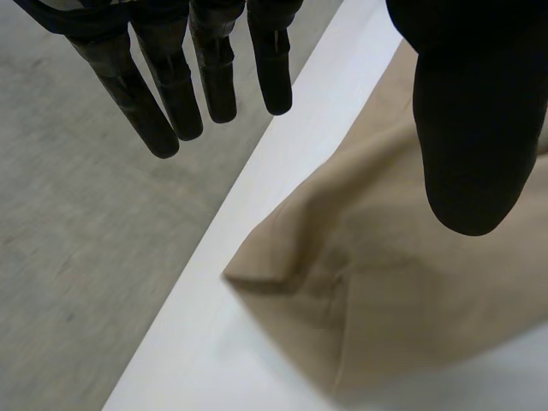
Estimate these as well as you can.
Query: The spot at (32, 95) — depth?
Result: The spot at (32, 95) is at a depth of 43.5 centimetres.
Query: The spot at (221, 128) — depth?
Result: The spot at (221, 128) is at a depth of 58.6 centimetres.
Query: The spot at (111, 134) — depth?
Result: The spot at (111, 134) is at a depth of 48.6 centimetres.
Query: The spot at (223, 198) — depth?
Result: The spot at (223, 198) is at a depth of 57.7 centimetres.
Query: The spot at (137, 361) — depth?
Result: The spot at (137, 361) is at a depth of 45.2 centimetres.
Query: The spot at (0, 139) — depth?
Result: The spot at (0, 139) is at a depth of 41.3 centimetres.
